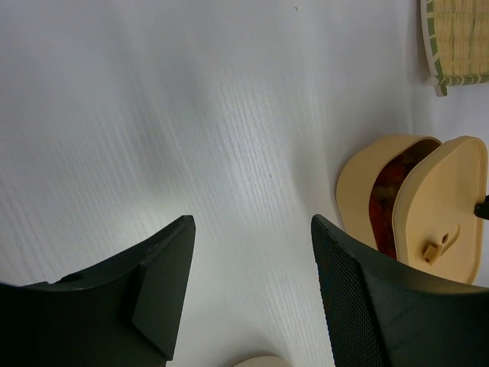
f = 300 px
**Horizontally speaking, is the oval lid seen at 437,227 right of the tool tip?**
yes

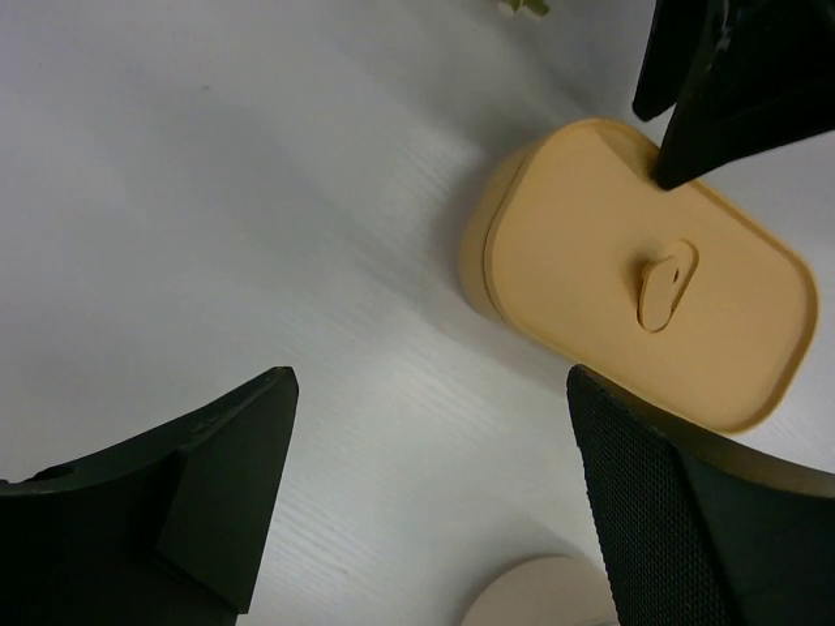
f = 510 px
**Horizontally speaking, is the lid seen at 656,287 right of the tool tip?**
yes

